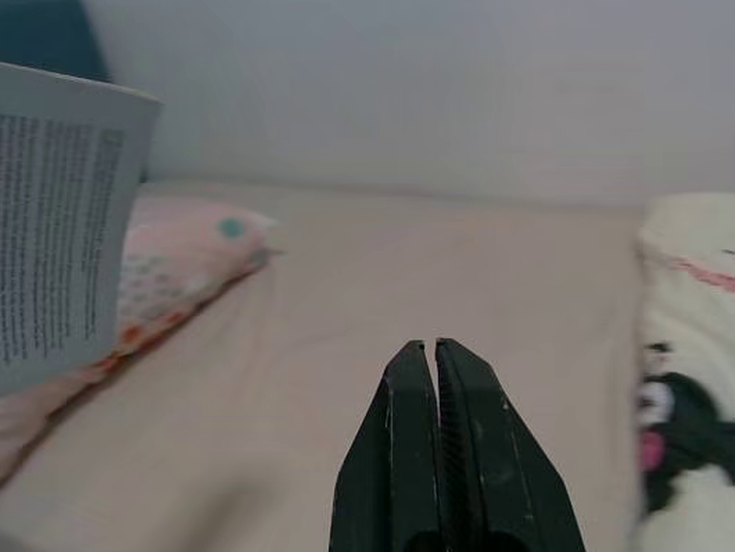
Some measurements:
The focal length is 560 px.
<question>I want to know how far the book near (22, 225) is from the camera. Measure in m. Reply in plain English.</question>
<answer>0.212 metres from the camera.</answer>
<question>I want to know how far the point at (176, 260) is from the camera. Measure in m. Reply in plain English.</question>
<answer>0.801 metres from the camera.</answer>
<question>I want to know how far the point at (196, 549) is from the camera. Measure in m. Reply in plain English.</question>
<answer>0.522 metres from the camera.</answer>
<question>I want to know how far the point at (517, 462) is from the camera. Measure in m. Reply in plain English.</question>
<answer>0.073 metres from the camera.</answer>
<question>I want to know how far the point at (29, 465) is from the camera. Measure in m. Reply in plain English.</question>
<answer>0.652 metres from the camera.</answer>
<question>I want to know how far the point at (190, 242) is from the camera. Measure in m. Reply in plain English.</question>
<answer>0.823 metres from the camera.</answer>
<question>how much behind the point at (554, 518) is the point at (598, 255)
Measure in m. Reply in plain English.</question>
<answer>Around 0.768 metres, I think.</answer>
